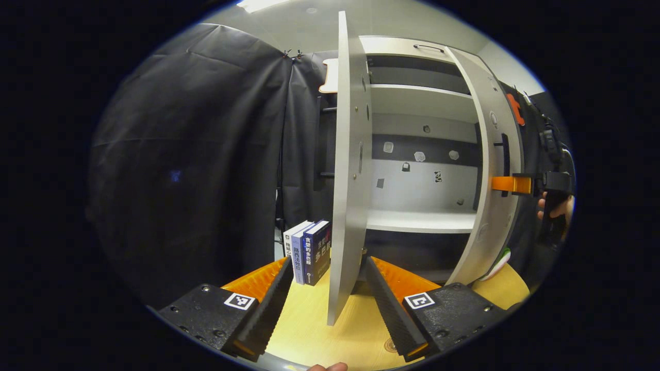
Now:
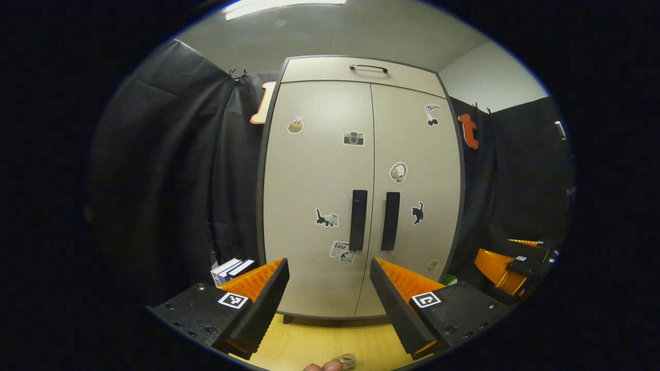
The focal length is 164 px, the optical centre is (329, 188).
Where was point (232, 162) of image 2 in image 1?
[304, 128]
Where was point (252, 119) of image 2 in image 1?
[321, 89]
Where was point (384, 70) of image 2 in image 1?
[441, 50]
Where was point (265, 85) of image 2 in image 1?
[325, 62]
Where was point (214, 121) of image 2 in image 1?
[281, 92]
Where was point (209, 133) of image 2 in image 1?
[278, 102]
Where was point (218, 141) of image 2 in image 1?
[287, 110]
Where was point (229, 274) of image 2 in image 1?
[306, 233]
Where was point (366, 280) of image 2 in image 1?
hidden
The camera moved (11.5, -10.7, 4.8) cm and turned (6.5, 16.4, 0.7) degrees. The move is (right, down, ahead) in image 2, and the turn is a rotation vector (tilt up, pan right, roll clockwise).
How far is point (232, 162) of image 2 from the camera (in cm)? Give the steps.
Match in image 1: (304, 128)
Lens distortion: too large to triangulate
Depth by eye ≈ 67.4 cm
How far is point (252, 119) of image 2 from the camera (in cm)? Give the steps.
Match in image 1: (321, 89)
Lens distortion: too large to triangulate
Depth by eye ≈ 66.3 cm
